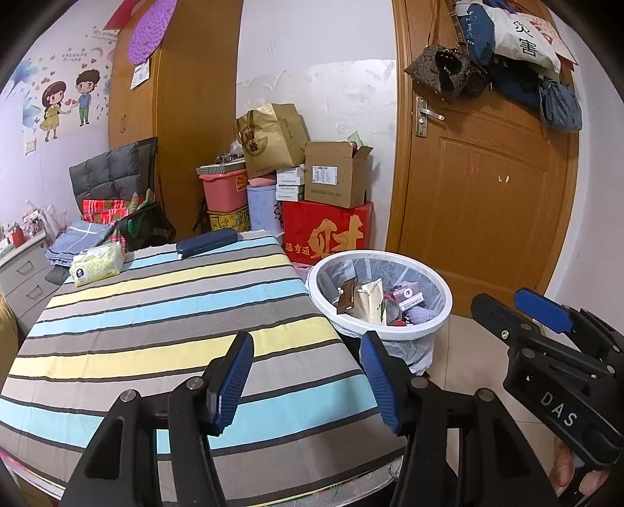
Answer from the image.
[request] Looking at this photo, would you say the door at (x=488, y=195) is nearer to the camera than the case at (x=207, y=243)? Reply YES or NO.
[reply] NO
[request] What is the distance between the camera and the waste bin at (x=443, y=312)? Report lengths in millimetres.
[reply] 302 millimetres
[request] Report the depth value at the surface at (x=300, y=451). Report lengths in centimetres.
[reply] 16 centimetres
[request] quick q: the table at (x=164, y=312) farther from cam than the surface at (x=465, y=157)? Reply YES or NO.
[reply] NO
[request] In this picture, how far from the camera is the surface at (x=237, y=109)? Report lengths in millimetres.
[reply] 1125 millimetres
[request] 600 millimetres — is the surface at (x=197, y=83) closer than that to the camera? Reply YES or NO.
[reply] NO
